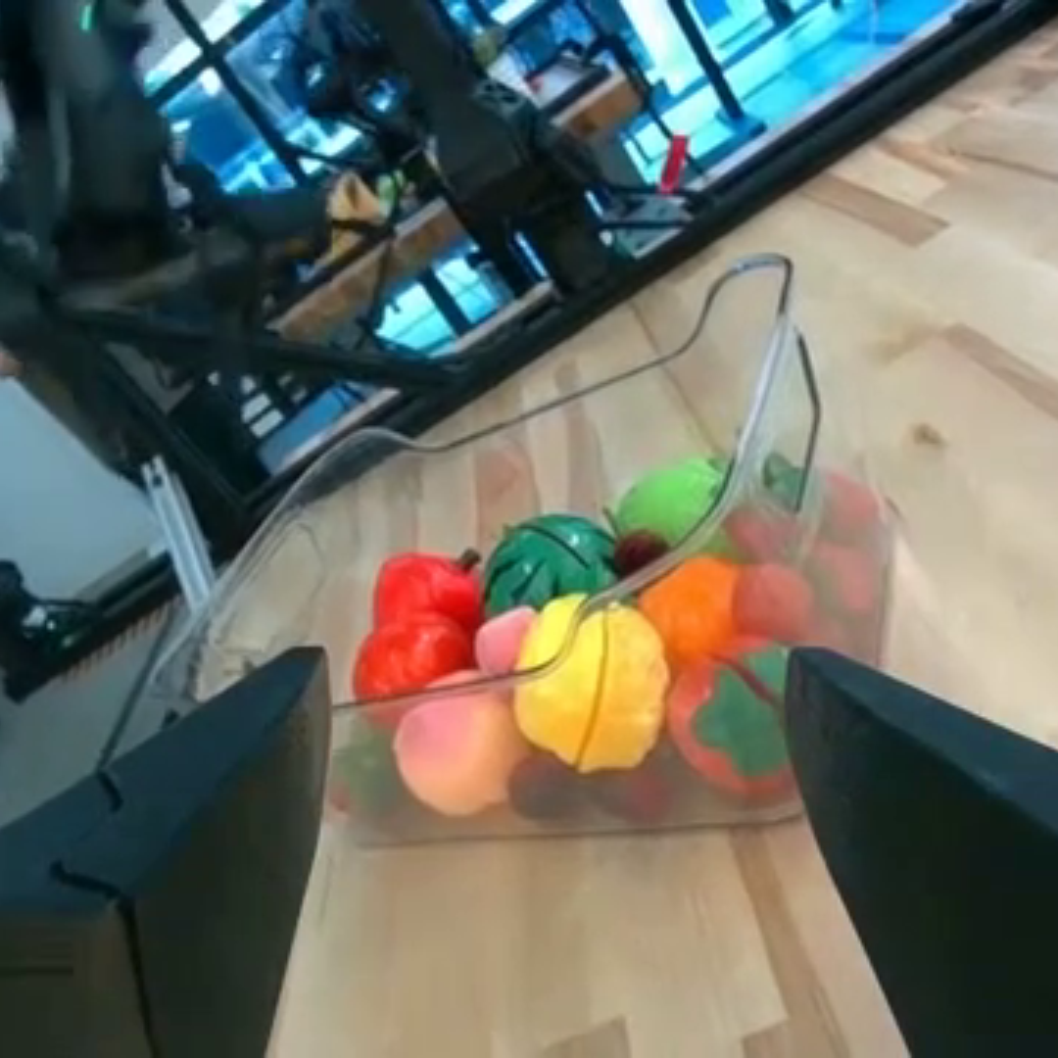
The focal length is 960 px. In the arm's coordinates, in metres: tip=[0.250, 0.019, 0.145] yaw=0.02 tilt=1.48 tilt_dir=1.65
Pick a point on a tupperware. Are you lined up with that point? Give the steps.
Tupperware: at (556, 630)
Where the gripper would land, going straight down: below the image
Error right in the image ~ -0.050 m
Error up in the image ~ 0.170 m
Image right, in the arm's axes = (cos(yaw), sin(yaw)) = (cos(0.02), sin(0.02)) = (1.000, 0.020)
Image up, in the arm's axes = (-sin(yaw), cos(yaw)) = (-0.020, 1.000)
Move = error right * image right + error up * image up = -0.050 * (1.000, 0.020) + 0.170 * (-0.020, 1.000) = (-0.053, 0.169) m
Target = tip + move = (0.250, 0.019) + (-0.053, 0.169) = (0.197, 0.188) m
Length of the move = sqrt((-0.053)**2 + 0.169**2) = 0.177 m
Lined up (within 0.02 m)? 0.177 >= 0.02, so no
